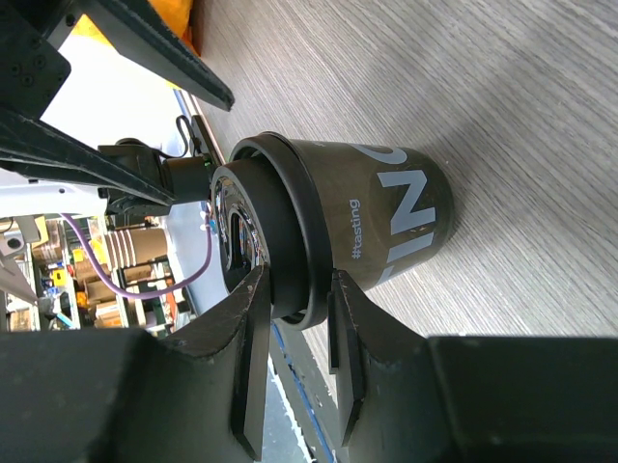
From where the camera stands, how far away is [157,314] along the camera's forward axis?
3589 millimetres

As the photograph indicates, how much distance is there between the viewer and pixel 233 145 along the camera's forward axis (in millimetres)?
466

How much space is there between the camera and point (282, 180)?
14.1 centimetres

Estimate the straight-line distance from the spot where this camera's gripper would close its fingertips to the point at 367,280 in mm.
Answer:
31

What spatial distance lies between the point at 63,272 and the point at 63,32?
396.0 cm

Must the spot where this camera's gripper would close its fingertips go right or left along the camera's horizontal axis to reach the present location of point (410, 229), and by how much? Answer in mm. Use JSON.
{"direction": "right", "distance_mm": 49}

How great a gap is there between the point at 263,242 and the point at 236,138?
341 mm

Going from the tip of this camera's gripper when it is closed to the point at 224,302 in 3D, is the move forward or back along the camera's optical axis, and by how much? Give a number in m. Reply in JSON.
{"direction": "back", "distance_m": 0.045}

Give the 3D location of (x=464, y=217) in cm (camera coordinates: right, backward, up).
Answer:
(8.0, -19.5, 0.7)

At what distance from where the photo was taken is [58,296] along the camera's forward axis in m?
3.370

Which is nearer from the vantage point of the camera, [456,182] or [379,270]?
[379,270]

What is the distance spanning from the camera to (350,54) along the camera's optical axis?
0.249 metres

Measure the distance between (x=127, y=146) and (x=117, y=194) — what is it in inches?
2.56

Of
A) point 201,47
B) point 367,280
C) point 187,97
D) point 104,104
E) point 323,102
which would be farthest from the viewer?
point 104,104

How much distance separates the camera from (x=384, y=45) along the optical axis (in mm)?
222

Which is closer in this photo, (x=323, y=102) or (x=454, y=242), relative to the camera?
(x=454, y=242)

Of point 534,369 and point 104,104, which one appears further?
point 104,104

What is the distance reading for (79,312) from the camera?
3315mm

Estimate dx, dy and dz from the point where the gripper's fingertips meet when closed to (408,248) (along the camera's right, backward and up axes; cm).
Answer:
(4.8, -2.6, 1.0)

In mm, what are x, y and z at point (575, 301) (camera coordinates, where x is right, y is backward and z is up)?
(111, -156, -29)

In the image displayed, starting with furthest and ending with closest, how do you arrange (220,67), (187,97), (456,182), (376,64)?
(187,97) > (220,67) > (376,64) > (456,182)

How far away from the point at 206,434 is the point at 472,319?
177mm

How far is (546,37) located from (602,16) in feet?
0.061

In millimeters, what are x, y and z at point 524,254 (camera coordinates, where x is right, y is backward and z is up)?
(98, -172, -11)

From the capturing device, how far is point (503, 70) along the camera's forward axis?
16.4cm

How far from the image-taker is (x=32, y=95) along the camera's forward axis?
17.6 cm

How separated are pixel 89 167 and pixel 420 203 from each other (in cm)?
14.4
